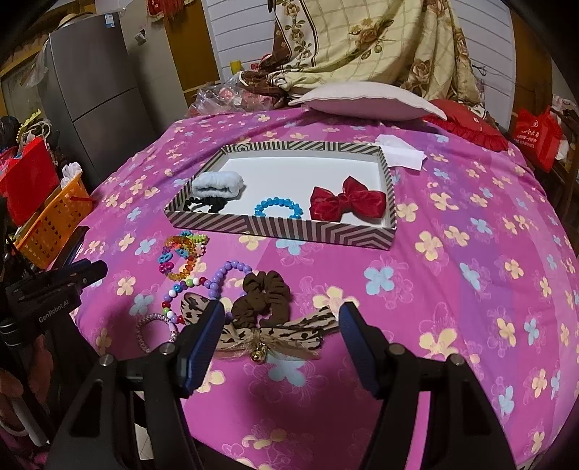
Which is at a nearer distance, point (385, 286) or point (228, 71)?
point (385, 286)

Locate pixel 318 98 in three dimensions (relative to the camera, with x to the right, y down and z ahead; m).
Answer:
(0.099, -0.380, 0.468)

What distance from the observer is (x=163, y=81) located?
1.150 m

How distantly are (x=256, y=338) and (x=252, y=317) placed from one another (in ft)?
0.074

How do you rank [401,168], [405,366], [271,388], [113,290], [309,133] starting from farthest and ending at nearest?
[309,133] > [401,168] > [113,290] > [271,388] > [405,366]

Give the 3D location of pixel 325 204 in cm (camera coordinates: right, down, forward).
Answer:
(6.2, -5.7, 28.9)

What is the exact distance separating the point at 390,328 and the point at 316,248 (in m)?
0.128

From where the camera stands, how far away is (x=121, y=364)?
0.063 metres

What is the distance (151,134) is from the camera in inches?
48.91

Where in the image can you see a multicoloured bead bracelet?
(184,253)

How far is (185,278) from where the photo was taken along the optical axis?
10.46 inches

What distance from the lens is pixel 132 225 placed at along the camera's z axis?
14.60 inches

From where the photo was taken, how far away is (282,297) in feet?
0.677

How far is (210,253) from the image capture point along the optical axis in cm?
28.7

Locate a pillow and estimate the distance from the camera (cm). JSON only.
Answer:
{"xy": [366, 101], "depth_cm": 44.7}

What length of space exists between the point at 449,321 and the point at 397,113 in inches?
21.58

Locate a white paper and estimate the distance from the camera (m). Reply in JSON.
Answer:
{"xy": [402, 155], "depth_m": 0.353}

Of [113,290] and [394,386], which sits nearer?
[394,386]

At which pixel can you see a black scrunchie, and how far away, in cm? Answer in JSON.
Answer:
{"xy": [203, 205], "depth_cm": 35.9}

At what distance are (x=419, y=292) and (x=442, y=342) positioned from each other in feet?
0.205

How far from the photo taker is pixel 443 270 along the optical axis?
20.8 centimetres

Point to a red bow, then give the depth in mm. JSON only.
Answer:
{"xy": [347, 199], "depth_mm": 286}

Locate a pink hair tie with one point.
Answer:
(154, 332)
